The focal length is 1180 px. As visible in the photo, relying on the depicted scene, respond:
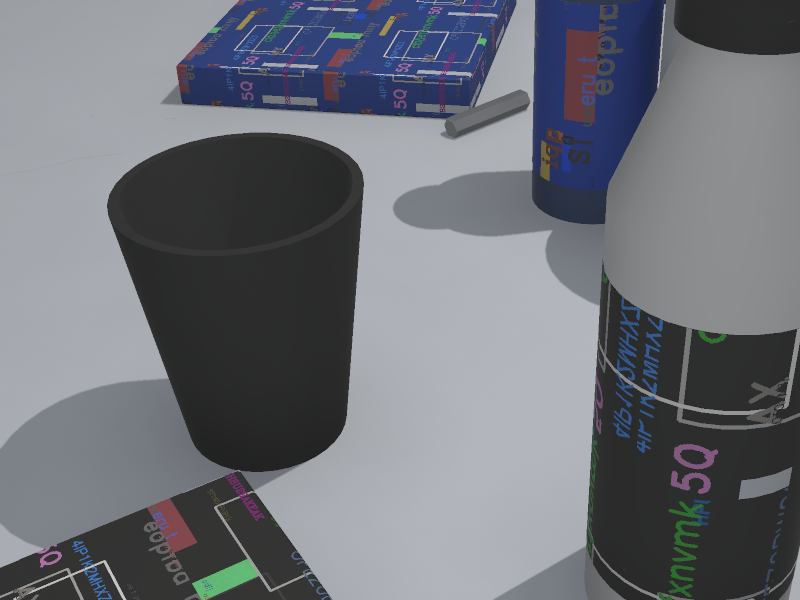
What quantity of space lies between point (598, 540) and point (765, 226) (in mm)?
99

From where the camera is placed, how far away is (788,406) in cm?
24.0

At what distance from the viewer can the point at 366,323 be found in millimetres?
408

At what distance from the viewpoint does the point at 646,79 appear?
1.409ft

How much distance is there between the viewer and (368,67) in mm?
543

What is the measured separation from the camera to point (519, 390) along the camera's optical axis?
373 millimetres

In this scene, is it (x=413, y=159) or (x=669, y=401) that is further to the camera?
(x=413, y=159)

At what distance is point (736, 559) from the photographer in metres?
0.263

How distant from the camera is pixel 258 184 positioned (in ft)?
1.165

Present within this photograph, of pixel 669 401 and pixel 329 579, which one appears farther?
pixel 329 579

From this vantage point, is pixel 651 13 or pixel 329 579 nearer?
pixel 329 579

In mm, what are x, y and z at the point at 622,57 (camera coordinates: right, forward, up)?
(79, 419, 86)

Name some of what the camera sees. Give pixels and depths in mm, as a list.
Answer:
- cup (254, 305): 305 mm

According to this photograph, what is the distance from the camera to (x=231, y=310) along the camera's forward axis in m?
0.305

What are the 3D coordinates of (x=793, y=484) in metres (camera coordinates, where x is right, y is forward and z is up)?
(0.085, 0.256, -0.040)

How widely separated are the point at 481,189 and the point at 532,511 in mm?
187

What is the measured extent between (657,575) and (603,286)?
0.231ft
